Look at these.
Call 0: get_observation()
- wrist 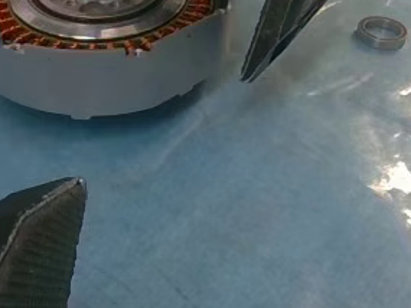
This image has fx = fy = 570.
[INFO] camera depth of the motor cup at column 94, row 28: 7.0 inches.
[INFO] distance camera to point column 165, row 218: 6.2 inches.
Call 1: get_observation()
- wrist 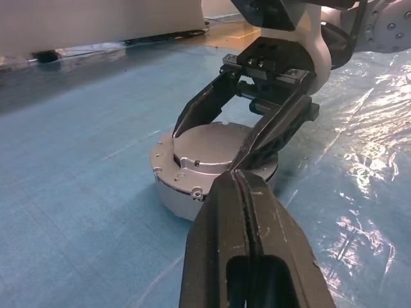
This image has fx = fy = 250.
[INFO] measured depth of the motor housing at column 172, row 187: 6.3 inches.
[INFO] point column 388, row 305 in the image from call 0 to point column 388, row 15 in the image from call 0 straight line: 5.7 inches.
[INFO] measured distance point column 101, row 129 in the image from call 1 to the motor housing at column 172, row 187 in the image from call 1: 7.9 inches.
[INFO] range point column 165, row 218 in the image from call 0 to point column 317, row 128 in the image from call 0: 2.5 inches.
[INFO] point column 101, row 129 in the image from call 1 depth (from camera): 12.5 inches.
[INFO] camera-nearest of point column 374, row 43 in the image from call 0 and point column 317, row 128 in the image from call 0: Point column 317, row 128 in the image from call 0.
